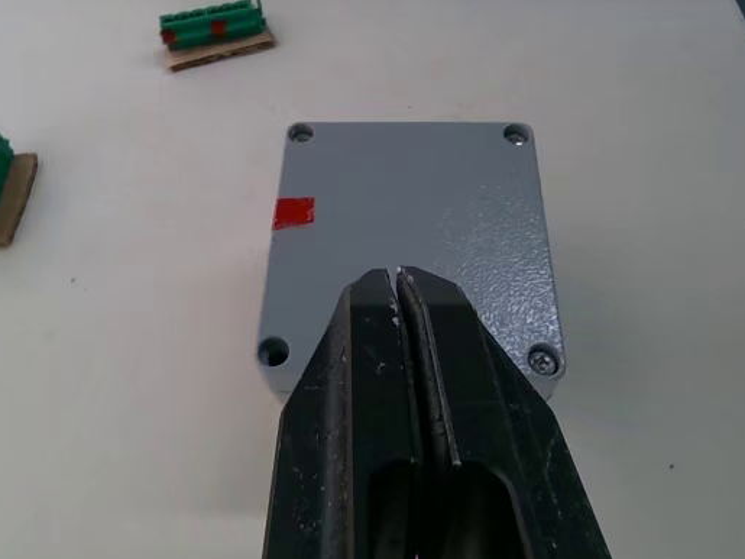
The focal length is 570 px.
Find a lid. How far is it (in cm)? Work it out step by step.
Pixel: (413, 226)
Endpoints: (267, 260), (549, 259)
Span in the image = √((549 − 267)² + (260 − 259)²) = 282 px
True span ≈ 6.6 cm
Depth = focal length × true span ÷ span in the image = 570 × 6.6 ÷ 282 = 13.3 cm
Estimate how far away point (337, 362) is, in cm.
6.9
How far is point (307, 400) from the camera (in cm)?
6.6
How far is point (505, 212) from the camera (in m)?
0.139
